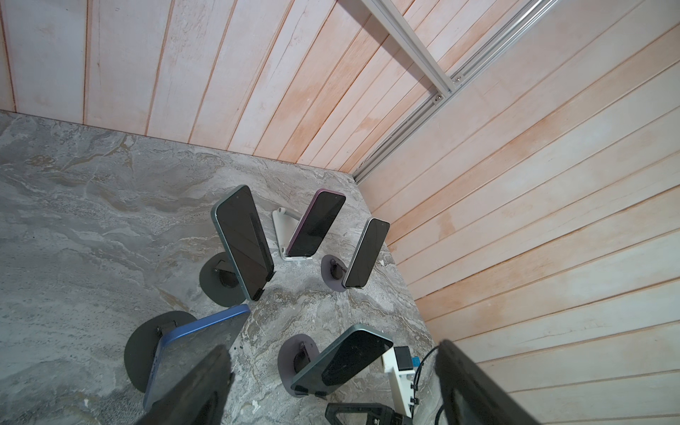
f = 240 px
Question: Is it the point at (378, 102) or the point at (256, 221) that's farther from the camera?
Answer: The point at (378, 102)

Question: Less than 210 millimeters from the camera: is that where the point at (50, 63) is? Yes or no?
Answer: No

Question: How far is the point at (271, 207) beyond the point at (108, 369) as seen from the camera?
Answer: 269 millimeters

Question: Distance from camera to the point at (279, 271): does it exceed 730 millimeters? Yes or no?
Answer: No

Question: how far the point at (256, 221) from the point at (279, 271)
Answer: 145 millimeters

Question: dist the point at (108, 369) to the point at (610, 79)?
Answer: 953 millimeters

